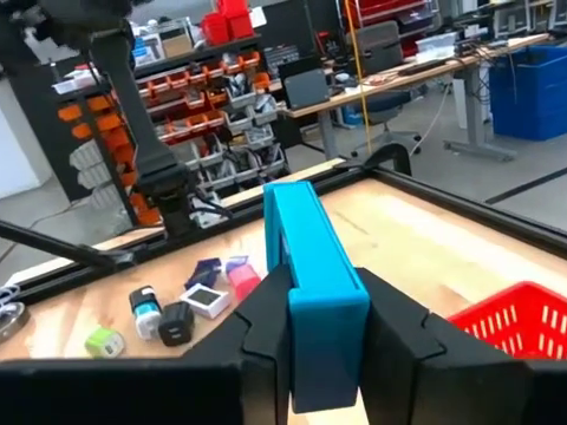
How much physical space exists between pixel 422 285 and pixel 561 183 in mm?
2377

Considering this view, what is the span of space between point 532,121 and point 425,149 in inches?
32.03

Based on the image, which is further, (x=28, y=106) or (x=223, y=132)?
(x=28, y=106)

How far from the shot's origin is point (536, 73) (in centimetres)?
269.4

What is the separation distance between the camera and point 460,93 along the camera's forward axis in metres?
3.264

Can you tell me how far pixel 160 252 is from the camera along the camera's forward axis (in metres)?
0.653

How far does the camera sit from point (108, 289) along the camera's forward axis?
0.592 m

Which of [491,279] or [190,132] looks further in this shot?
[190,132]

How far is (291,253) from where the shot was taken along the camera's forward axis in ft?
0.307

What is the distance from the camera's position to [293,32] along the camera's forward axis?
453.8 centimetres

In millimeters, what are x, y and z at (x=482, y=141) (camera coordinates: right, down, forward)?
(1597, -573, 3074)

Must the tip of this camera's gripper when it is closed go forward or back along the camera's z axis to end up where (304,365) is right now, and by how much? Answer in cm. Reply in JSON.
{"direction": "back", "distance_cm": 2.8}

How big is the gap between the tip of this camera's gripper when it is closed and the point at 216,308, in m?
0.369

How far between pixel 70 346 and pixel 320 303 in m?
0.508

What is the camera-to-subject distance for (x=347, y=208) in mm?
638

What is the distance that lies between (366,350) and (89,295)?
607 millimetres

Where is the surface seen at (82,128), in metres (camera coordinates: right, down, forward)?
(-1.301, -0.545, 2.443)

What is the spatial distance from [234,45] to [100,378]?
2281mm

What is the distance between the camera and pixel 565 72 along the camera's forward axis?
108.15 inches

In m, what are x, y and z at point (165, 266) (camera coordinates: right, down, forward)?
(-0.190, 0.087, 0.614)

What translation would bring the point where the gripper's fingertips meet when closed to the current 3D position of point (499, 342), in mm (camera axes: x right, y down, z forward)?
(152, 79, 177)

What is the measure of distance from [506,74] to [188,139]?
2.412m

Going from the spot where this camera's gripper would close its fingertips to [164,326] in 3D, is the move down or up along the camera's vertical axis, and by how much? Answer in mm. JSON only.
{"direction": "down", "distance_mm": 106}

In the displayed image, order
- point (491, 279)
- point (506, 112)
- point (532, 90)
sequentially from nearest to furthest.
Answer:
point (491, 279) < point (532, 90) < point (506, 112)

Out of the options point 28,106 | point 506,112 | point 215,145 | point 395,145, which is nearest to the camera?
point 395,145

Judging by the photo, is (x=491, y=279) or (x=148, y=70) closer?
(x=491, y=279)

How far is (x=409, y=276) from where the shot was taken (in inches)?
16.93
